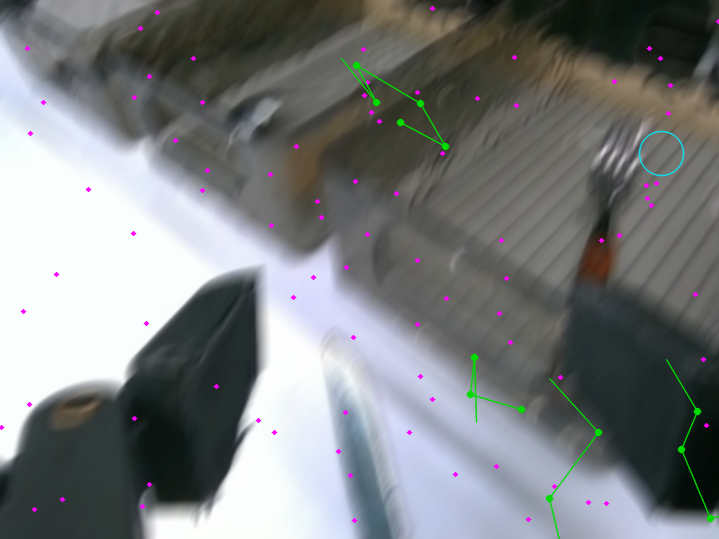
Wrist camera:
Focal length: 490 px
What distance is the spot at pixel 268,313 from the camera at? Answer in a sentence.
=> The depth at the spot at pixel 268,313 is 9.6 inches.
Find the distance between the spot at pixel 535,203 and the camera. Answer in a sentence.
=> From the viewpoint of this photo, the spot at pixel 535,203 is 11.1 inches away.
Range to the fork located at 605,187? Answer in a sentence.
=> The camera sees the fork located at 605,187 at a depth of 11.2 inches.
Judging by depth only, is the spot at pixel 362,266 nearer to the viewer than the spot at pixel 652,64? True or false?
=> true
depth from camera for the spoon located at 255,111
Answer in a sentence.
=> The camera is separated from the spoon located at 255,111 by 13.2 inches.
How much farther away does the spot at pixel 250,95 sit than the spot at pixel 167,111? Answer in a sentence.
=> Taking the spot at pixel 167,111 as the reference, the spot at pixel 250,95 is farther away by 2.5 inches.
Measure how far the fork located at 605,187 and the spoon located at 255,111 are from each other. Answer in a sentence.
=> A string stretched from the fork located at 605,187 to the spoon located at 255,111 would measure 9.1 inches.
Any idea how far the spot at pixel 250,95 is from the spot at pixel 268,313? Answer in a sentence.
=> Taking depth into account, the spot at pixel 250,95 and the spot at pixel 268,313 are 8.1 inches apart.
